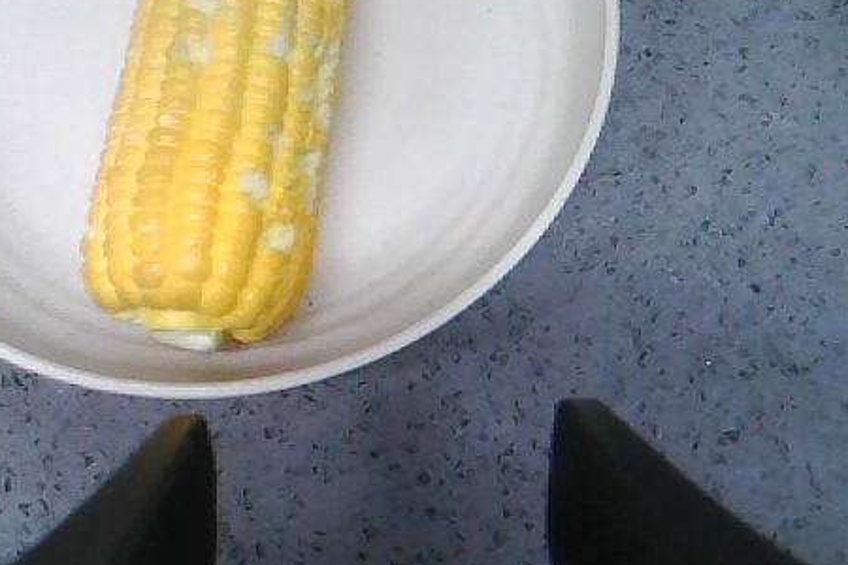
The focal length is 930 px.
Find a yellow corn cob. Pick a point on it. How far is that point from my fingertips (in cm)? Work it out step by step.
Where the fingertips would meet: at (381, 466), depth ≈ 12.0 cm
Yellow corn cob: at (198, 245), depth ≈ 17.8 cm
Forward = object depth - fingertip depth = 17.8 - 12.0 = 5.8 cm
Right of the fingertips ≈ -3.5 cm
Down from the fingertips ≈ -2.8 cm
Total distance = √(forward² + right² + down²) = √(5.8² + (-3.5)² + (-2.8)²) = 7.3 cm
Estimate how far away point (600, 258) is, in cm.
22.9
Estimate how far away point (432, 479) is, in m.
0.211
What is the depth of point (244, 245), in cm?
18.1
